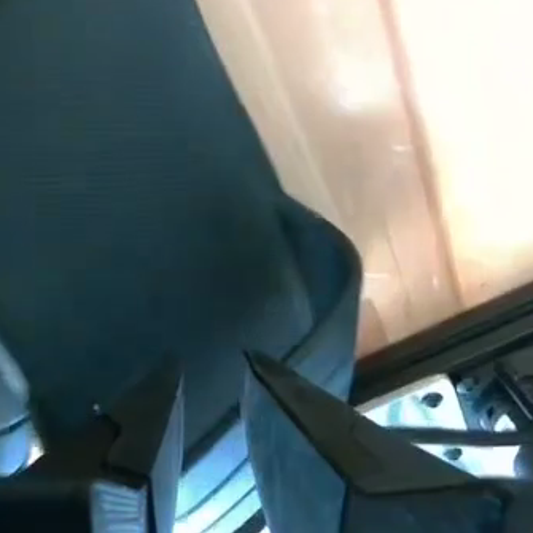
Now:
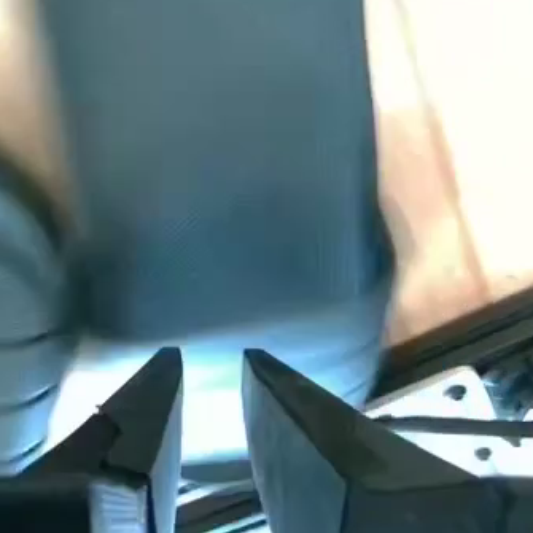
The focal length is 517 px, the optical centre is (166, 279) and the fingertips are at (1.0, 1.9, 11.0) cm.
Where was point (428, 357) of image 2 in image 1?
[404, 365]
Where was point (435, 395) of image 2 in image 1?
[411, 403]
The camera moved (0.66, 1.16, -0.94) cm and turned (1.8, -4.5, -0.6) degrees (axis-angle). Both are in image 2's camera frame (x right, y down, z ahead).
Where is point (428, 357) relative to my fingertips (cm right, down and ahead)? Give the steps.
In image 1: (404, 365)
Lens distortion: small
Without the rotation = (404, 365) rotated by (-1.8, 4.5, 0.6) degrees = (456, 389)
Parallax in y = 389 - 357 = 32 px
Pixels from centre = 389 - 279 = 110 px
Depth = (focal length * move down - pixels from centre * move ahead) / parallax = (517 * 1.16 - 110 * (-0.94)) / 32 = (599.72 - (-103.4)) / 32 = 703.12 / 32 = 22.0 cm
Right of the camera = (x - centre x) * depth / focal length = (428 - 166) * 22.0 / 517 = 11.1 cm
Down from the camera = (y - centre y) * depth / focal length = (357 - 279) * 22.0 / 517 = 3.3 cm
From the fingertips = (right, down, depth) - fingertips = (11.1, 3.3, 22.0) - (1.0, 1.9, 11.0) = (10.1, 1.4, 11.0) cm
Is that point where the fingertips would close? no
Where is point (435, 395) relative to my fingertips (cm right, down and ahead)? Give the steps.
In image 1: (411, 403)
Lens distortion: small
Without the rotation = (411, 403) rotated by (-1.8, 4.5, 0.6) degrees = (464, 429)
Parallax in y = 429 - 395 = 34 px
Pixels from centre = 429 - 279 = 150 px
Depth = (focal length * move down - pixels from centre * move ahead) / parallax = (517 * 1.16 - 150 * (-0.94)) / 34 = (599.72 - (-141)) / 34 = 740.72 / 34 = 21.8 cm
Right of the camera = (x - centre x) * depth / focal length = (435 - 166) * 21.8 / 517 = 11.3 cm
Down from the camera = (y - centre y) * depth / focal length = (395 - 279) * 21.8 / 517 = 4.9 cm
From the fingertips = (right, down, depth) - fingertips = (11.3, 4.9, 21.8) - (1.0, 1.9, 11.0) = (10.3, 3.0, 10.8) cm
Is that point where the fingertips would close? no
